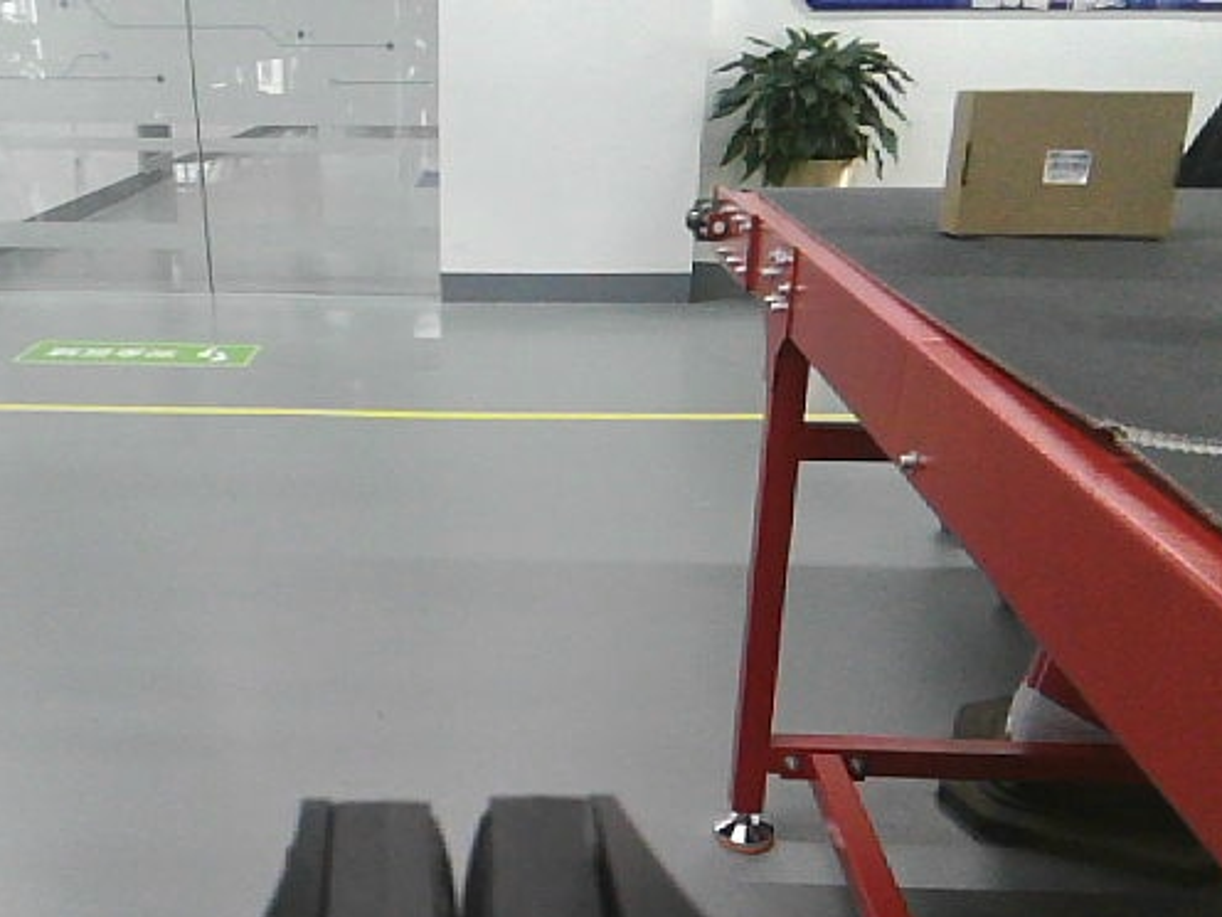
Question: Would a ruler show the package as wider than 6 centimeters?
a. Yes
b. No
Answer: a

Question: Give me the depth of the package.
a. 1115 centimeters
b. 281 centimeters
c. 560 centimeters
d. 141 centimeters
Answer: d

